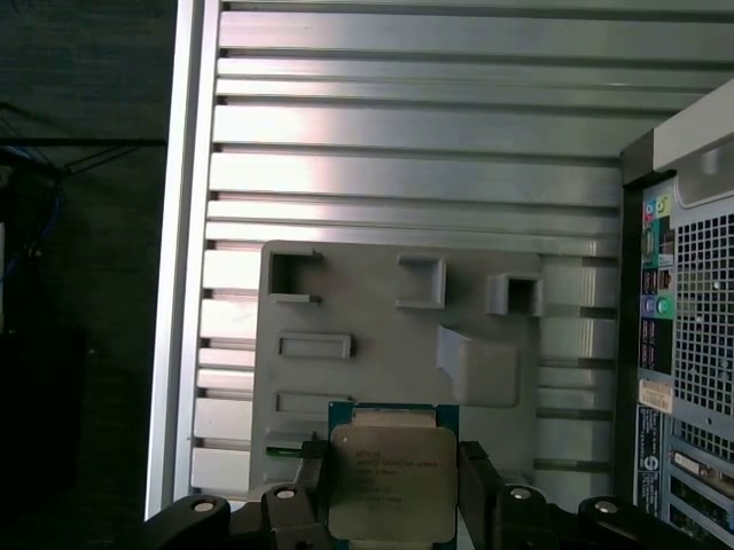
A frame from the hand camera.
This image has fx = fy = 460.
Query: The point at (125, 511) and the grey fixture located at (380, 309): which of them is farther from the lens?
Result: The point at (125, 511)
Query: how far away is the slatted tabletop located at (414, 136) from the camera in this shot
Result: 14.3 inches
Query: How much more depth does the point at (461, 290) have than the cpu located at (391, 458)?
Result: 7.9 inches
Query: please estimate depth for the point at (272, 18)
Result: 14.7 inches
